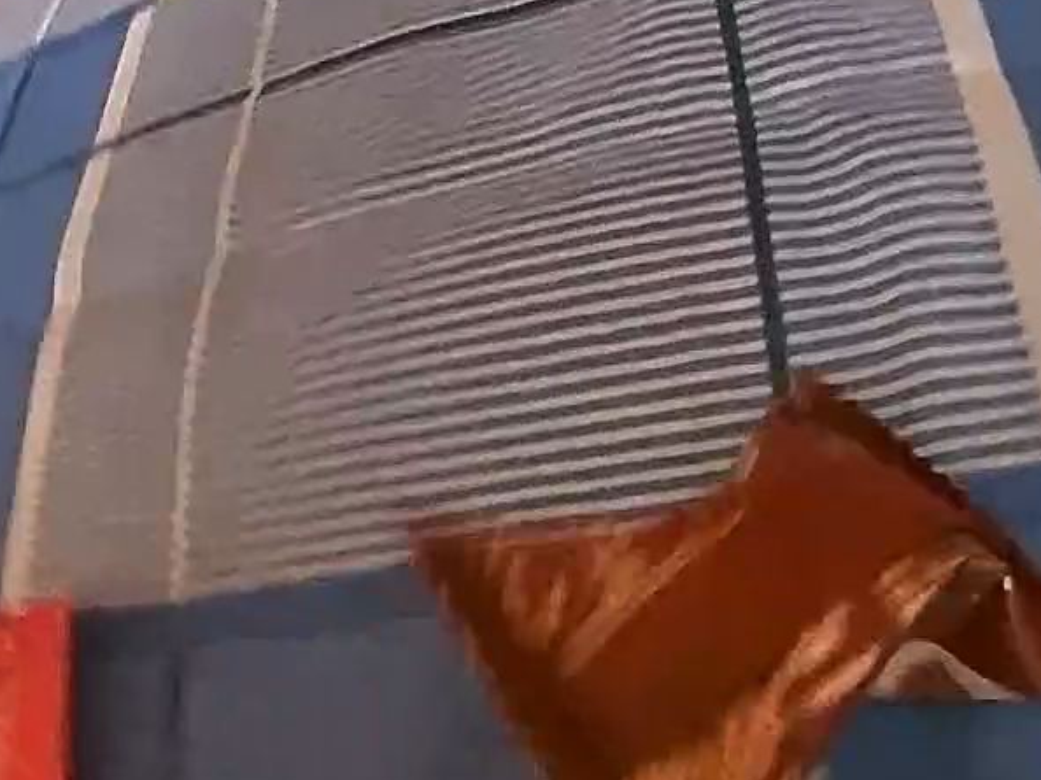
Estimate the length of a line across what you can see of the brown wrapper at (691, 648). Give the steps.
True span: about 5.4 cm
Edge pixels: (528, 753), (950, 482)
Span in pixels = sqrt((950 - 528)^2 + (753 - 482)^2) = 502 px
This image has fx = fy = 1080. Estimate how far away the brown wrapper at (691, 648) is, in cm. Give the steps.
Distance = focal length * true span / span in pixels = 1080 * 5.4 / 502 = 11.6 cm
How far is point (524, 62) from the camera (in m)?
0.17
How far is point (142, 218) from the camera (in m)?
0.19
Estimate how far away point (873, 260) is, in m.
0.14
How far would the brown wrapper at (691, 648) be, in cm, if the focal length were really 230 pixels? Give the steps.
Distance = focal length * true span / span in pixels = 230 * 5.4 / 502 = 2.5 cm
